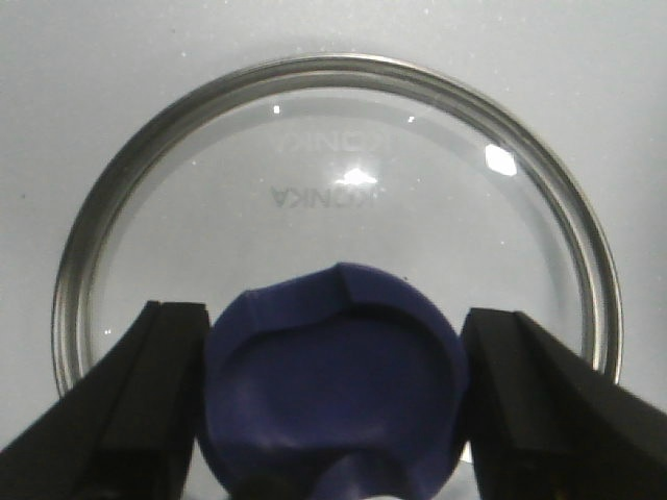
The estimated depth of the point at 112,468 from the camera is 7.2 centimetres.
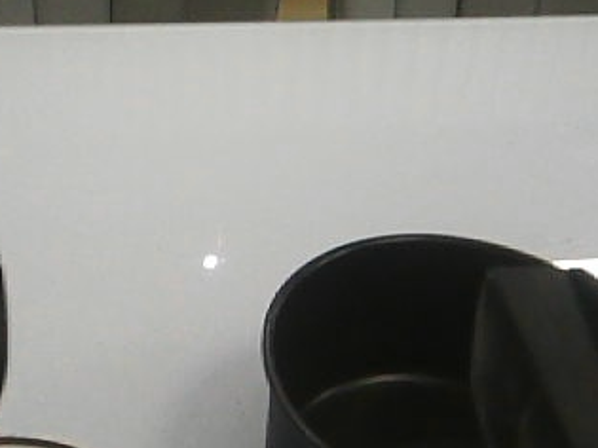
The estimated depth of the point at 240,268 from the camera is 58.4 centimetres.
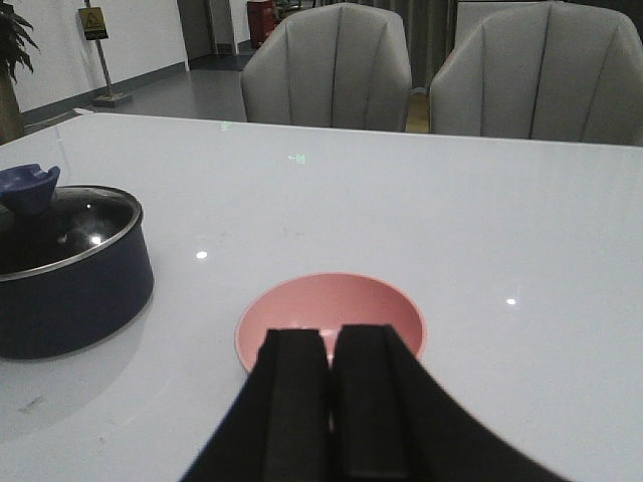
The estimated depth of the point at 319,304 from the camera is 41.4 centimetres.
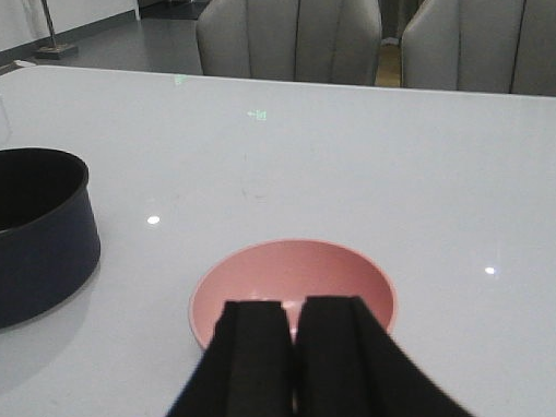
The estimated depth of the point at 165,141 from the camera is 73.5 centimetres.
